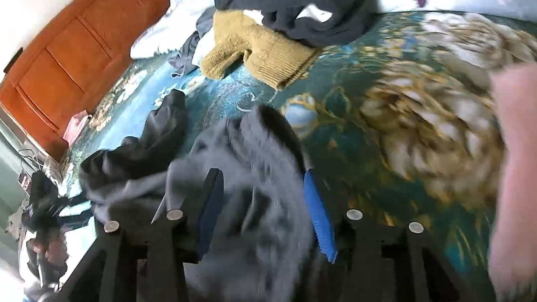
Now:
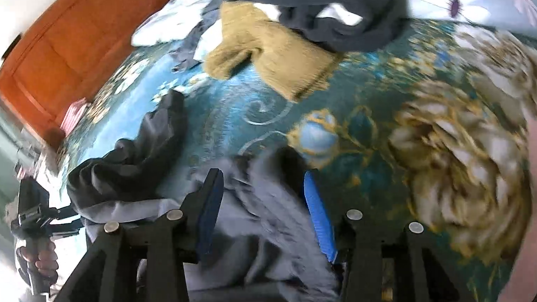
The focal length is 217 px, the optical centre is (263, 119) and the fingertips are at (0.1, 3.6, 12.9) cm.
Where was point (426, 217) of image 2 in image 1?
[399, 168]
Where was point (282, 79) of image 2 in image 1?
[269, 73]
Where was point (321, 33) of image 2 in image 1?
[301, 31]
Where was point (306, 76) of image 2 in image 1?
[289, 68]
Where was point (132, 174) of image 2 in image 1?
[140, 159]
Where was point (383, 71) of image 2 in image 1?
[356, 58]
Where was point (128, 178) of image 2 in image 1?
[136, 161]
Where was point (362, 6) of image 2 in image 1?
[333, 5]
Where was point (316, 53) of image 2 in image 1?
[297, 48]
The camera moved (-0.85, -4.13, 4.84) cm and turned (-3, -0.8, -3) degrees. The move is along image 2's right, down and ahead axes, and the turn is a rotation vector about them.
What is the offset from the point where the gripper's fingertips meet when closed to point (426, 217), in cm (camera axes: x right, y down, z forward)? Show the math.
In image 1: (399, 168)
Lens distortion: too large to triangulate
Depth ≈ 14.2 cm
Right of the camera ≈ 15.1 cm
Down from the camera ≈ 9.0 cm
Offset = (right, down, depth) - fingertips = (15.1, 9.0, 14.2) - (0.1, 3.6, 12.9) = (15.0, 5.4, 1.3) cm
Would the fingertips close on that exact spot? no
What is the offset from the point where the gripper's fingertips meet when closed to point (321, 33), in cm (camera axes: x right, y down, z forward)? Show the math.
In image 1: (301, 31)
Lens distortion: small
Without the rotation = (301, 31) rotated by (3, 0.8, 3) degrees = (310, 19)
Shift in y = 19 - 33 = -14 px
Pixels from centre = 19 - 119 = -100 px
Depth = (focal length × move down - pixels from centre × move ahead) / shift = (217 × (-4.13) - (-100) × 4.84) / (-14) = (-896.21 - (-484)) / (-14) = -412.21 / (-14) = 29.4 cm
Right of the camera ≈ 8.7 cm
Down from the camera ≈ -12.7 cm
Offset = (right, down, depth) - fingertips = (8.7, -12.7, 29.4) - (0.1, 3.6, 12.9) = (8.6, -16.3, 16.5) cm
Would the fingertips close on that exact spot? no
